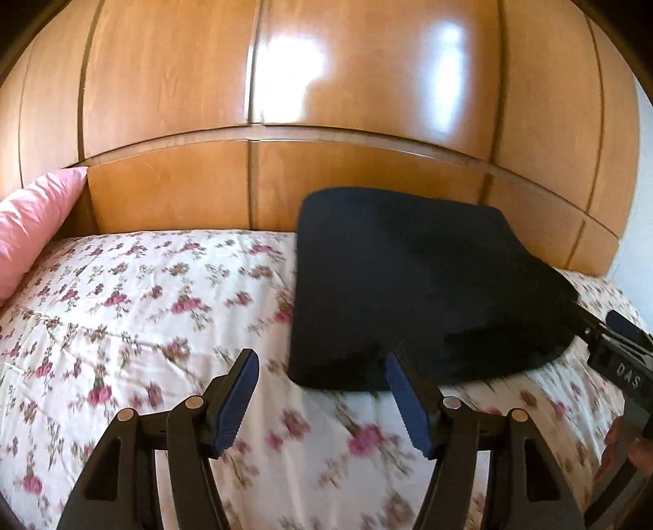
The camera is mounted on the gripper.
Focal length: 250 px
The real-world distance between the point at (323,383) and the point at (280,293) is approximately 10 centimeters.
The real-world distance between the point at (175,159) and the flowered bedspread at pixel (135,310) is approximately 24 centimeters.
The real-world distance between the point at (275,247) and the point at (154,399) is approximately 21 centimeters.
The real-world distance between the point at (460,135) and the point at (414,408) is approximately 38 centimeters.
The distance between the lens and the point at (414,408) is 7 centimeters.
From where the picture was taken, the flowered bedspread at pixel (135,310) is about 18 centimeters away.
